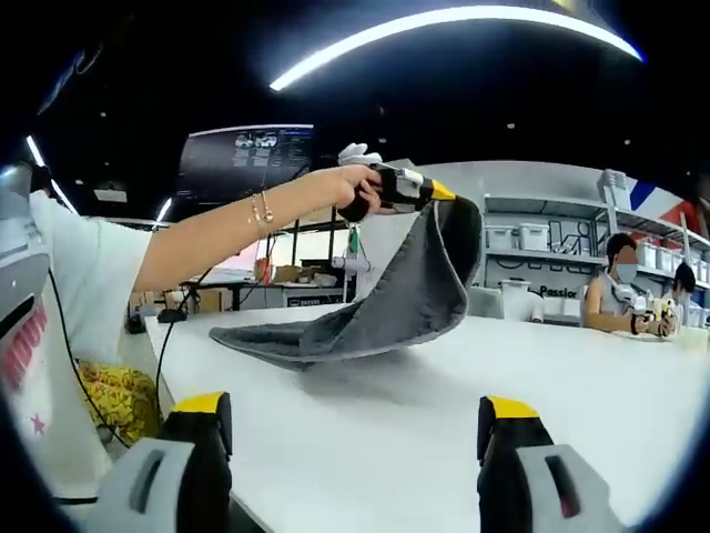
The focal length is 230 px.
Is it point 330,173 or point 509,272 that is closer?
point 330,173

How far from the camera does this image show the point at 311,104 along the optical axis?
7.228 feet

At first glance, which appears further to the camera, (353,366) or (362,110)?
(362,110)

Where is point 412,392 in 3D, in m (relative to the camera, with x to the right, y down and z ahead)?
(0.079, 0.149, 0.297)

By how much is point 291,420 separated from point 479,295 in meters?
1.306

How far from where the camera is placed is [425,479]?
5.23 inches

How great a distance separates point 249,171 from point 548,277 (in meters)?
2.949

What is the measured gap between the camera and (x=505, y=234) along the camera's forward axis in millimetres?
1882

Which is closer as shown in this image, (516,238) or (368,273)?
(516,238)

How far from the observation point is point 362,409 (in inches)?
9.88

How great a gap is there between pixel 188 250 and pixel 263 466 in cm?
24.8

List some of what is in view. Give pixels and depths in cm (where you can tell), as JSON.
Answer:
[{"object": "white table", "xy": [445, 432], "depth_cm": 19.7}, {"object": "grey towel", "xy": [376, 311]}]

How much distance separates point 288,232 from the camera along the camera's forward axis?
16.066ft

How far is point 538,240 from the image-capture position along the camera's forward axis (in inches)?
62.64

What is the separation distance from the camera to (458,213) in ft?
1.125

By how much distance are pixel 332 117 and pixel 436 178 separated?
1.620 meters

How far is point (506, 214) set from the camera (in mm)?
2247

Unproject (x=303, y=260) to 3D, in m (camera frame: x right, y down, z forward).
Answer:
(-0.997, -0.486, 4.355)
